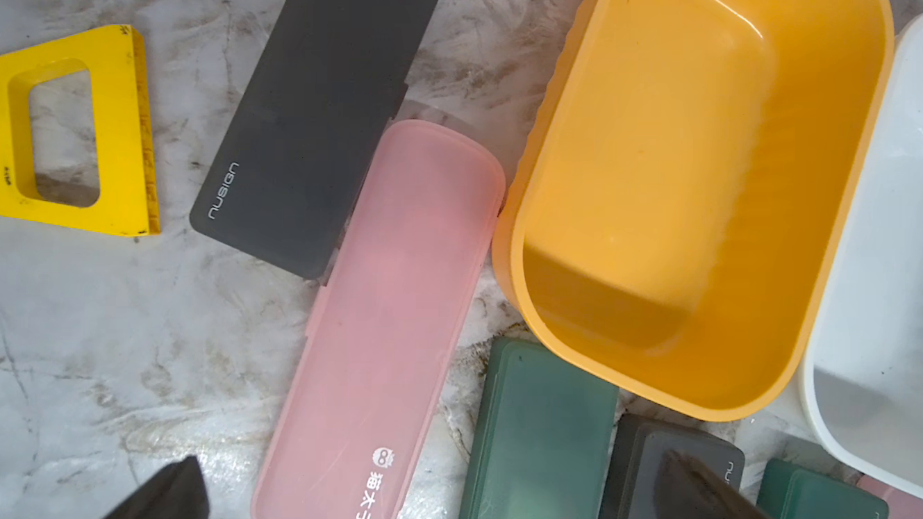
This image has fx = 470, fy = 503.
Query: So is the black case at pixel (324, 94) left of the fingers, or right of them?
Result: Left
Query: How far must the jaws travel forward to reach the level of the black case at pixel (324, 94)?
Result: About 17.0 centimeters
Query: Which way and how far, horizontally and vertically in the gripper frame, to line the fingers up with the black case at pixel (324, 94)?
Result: Left by 5.3 centimeters, then up by 3.4 centimeters
